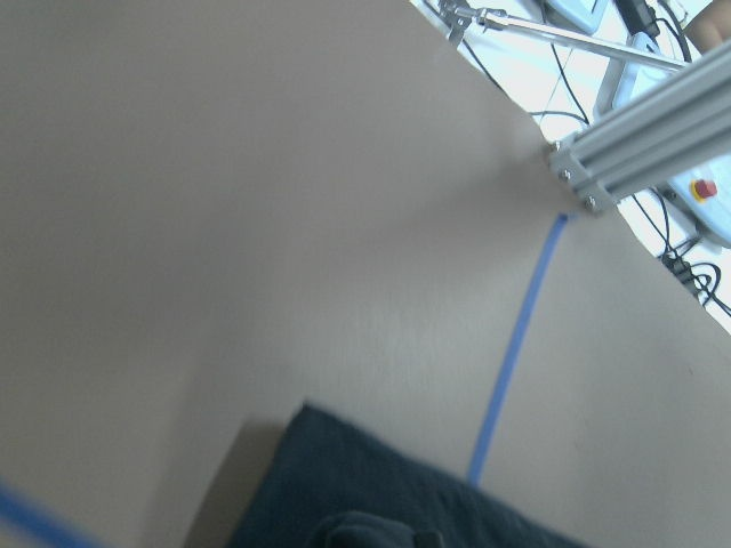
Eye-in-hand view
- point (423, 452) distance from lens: 11.8 inches
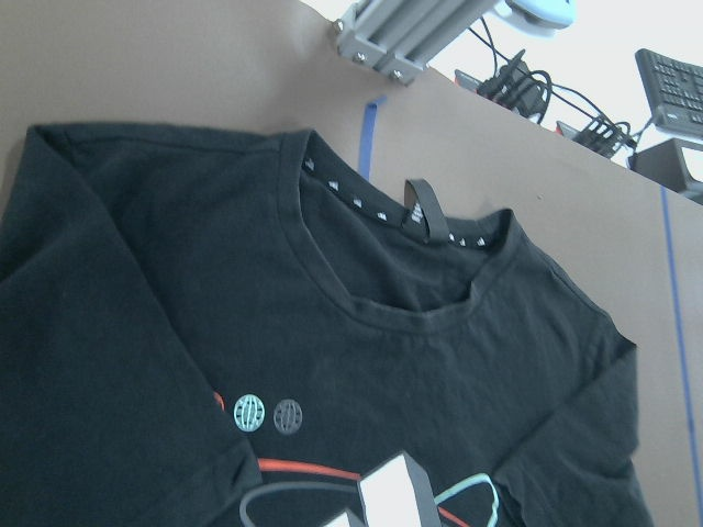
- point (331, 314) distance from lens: 12.5 inches
